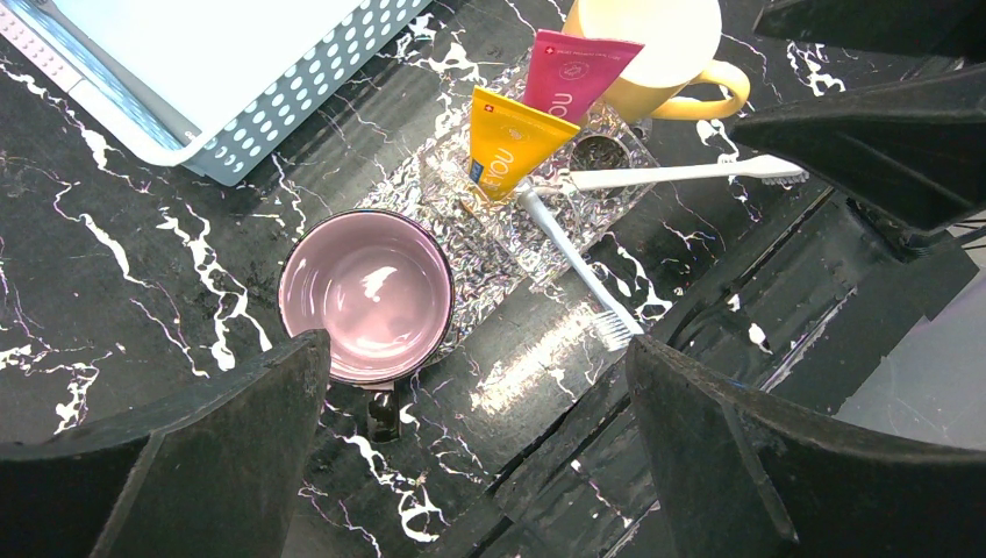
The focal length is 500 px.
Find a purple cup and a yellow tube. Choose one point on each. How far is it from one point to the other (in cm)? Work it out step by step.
Purple cup: at (368, 290), depth ≈ 32.8 cm
Yellow tube: at (519, 134), depth ≈ 22.4 cm
Offset in the image plane ≈ 11.5 cm
Depth offset = 32.8 − 22.4 = 10.4 cm
Straight-line distance = √(offset in the image plane² + depth offset²) = √(11.5² + 10.4²) = 15.5 cm
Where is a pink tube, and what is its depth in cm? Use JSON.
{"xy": [577, 64], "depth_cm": 22.5}
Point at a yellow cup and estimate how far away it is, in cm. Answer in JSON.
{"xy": [676, 26], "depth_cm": 27.0}
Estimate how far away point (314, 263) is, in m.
0.266
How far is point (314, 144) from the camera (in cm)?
34.6
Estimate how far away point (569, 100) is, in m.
0.249
